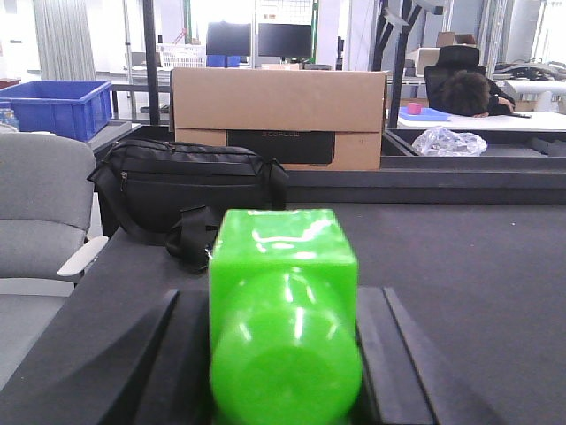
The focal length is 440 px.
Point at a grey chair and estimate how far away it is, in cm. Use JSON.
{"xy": [40, 204], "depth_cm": 118.9}
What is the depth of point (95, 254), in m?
1.019
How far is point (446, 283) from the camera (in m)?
0.671
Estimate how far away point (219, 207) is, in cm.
81.4
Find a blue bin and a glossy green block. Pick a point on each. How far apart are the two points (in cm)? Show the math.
Blue bin: pixel (55, 104), depth ~ 142.5 cm
Glossy green block: pixel (285, 345), depth ~ 7.6 cm
Gap in the image plane ~ 76.9 cm
Depth gap = 142.5 - 7.6 = 134.9 cm
Distance = sqrt(gap in the image plane**2 + depth gap**2) = sqrt(76.9**2 + 134.9**2) = 155.3 cm
